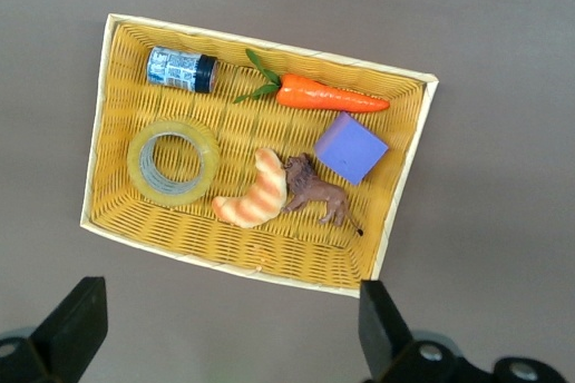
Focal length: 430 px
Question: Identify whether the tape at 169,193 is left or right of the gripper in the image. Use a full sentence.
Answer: Relative to my fingers, the tape at 169,193 is on my left.

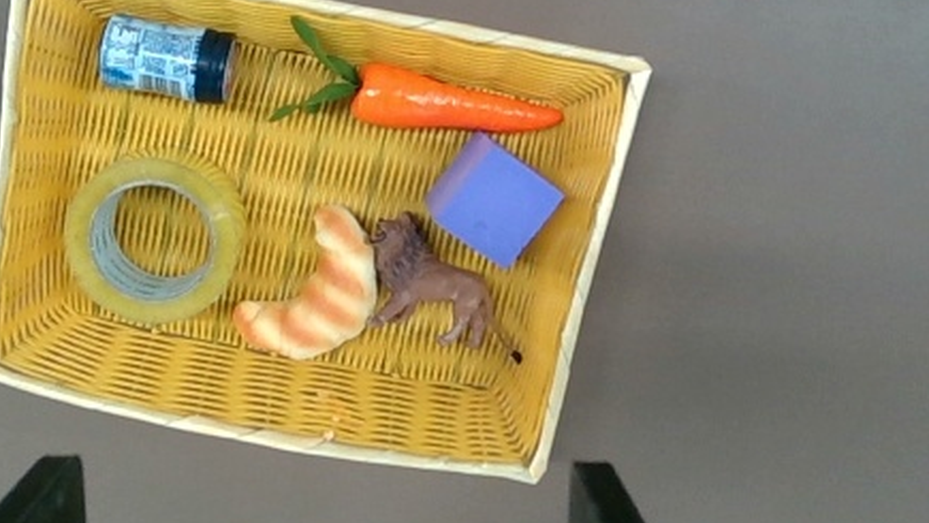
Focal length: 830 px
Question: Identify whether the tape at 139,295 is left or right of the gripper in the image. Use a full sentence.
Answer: Relative to my fingers, the tape at 139,295 is on my left.

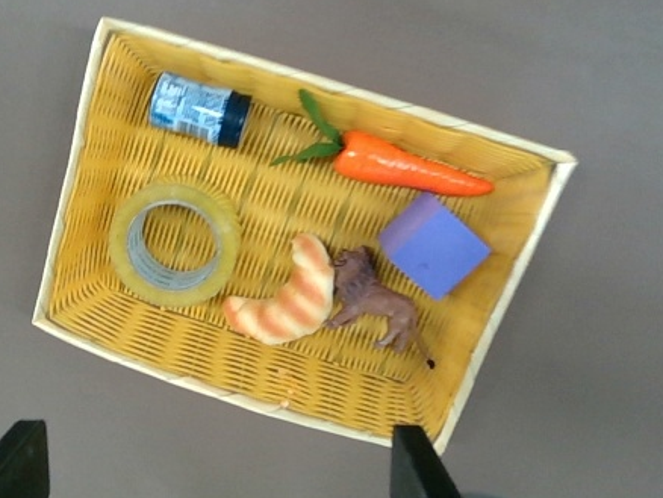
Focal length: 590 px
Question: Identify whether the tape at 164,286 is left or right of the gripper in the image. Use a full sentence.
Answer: Relative to my fingers, the tape at 164,286 is on my left.

